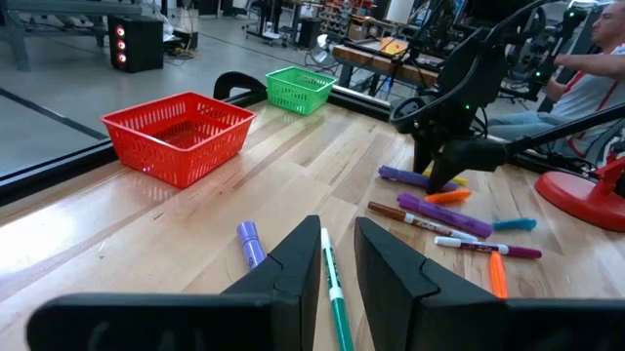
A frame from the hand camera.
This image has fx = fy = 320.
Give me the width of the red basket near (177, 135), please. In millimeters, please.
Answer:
159 millimeters
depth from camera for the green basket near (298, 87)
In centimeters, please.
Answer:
62.6 centimeters
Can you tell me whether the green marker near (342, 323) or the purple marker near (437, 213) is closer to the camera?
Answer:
the green marker
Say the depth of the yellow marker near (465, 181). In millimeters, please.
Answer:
539 millimeters
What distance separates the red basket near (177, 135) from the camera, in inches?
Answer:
17.5 inches
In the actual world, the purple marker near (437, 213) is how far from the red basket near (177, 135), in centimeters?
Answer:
37.2 centimeters
